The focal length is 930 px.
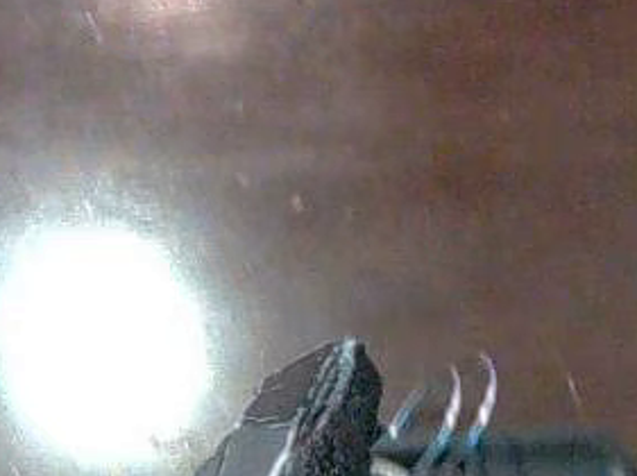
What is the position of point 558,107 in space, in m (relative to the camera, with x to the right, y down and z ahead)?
(0.047, -0.026, 0.178)

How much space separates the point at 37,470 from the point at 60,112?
0.240 ft

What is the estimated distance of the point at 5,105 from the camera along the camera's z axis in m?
0.18

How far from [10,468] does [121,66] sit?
84mm

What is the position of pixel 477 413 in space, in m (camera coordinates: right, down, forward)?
(0.024, 0.027, 0.138)

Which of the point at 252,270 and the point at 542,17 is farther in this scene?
the point at 542,17

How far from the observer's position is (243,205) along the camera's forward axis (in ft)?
0.55

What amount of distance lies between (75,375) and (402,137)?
0.237ft

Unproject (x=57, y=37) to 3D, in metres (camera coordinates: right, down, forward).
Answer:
(-0.052, -0.040, 0.194)

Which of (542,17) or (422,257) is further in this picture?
(542,17)

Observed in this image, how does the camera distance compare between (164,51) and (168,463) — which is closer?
(168,463)

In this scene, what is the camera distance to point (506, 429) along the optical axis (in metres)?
0.14

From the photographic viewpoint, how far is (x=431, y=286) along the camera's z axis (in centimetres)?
15.3

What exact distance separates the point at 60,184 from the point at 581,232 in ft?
0.31

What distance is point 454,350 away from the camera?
0.476 ft

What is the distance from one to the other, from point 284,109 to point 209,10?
0.03m

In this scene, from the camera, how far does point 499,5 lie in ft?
0.65

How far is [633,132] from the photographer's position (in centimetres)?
17.3

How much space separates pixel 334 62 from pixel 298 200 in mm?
36

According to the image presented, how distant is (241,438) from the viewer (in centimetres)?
8.4

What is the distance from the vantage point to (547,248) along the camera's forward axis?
0.16 metres
